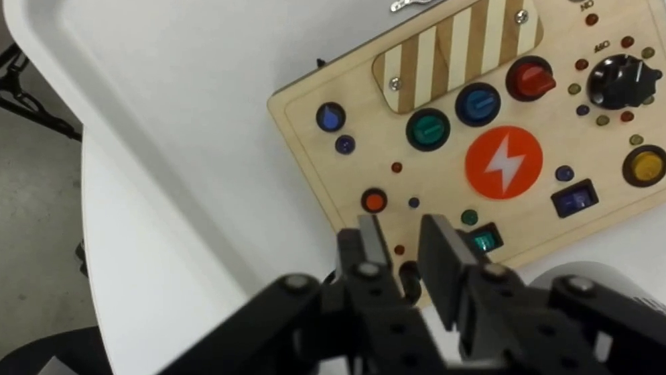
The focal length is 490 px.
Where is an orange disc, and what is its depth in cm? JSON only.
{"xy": [504, 153], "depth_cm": 25.1}
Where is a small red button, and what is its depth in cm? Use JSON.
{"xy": [533, 78], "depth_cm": 23.5}
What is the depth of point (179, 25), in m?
0.28
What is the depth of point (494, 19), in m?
0.23
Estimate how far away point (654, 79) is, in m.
0.23
